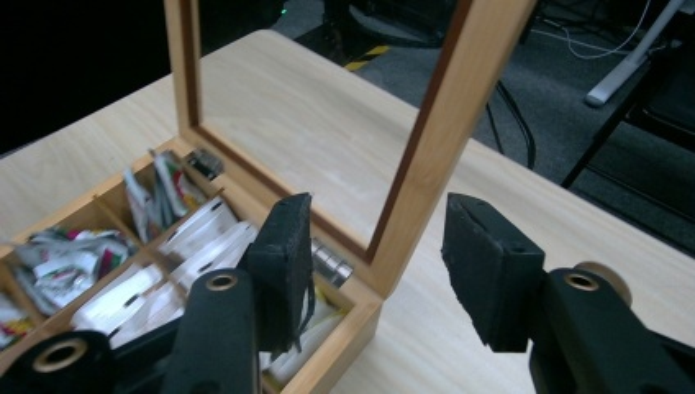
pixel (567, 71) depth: 1.5 meters.
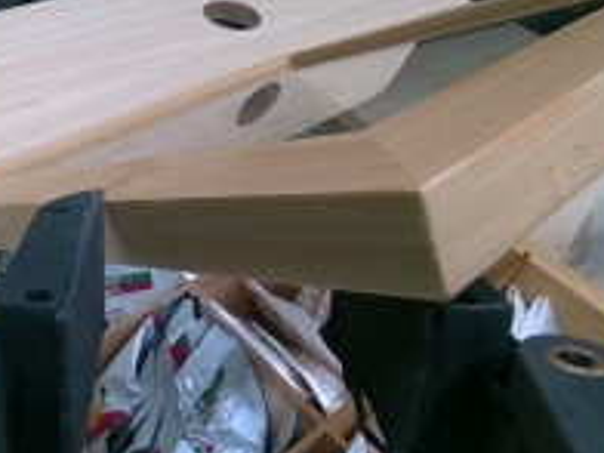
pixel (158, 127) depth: 0.3 meters.
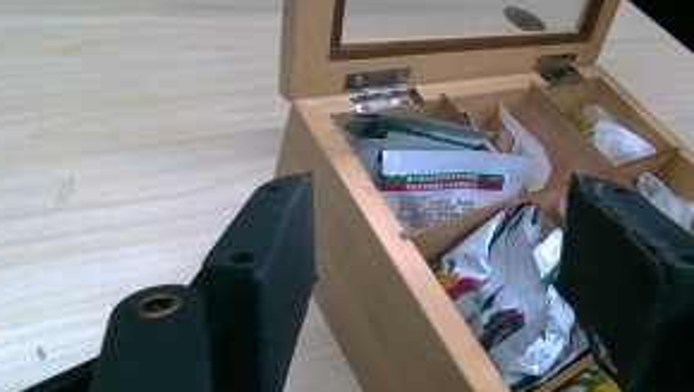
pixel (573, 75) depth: 0.3 meters.
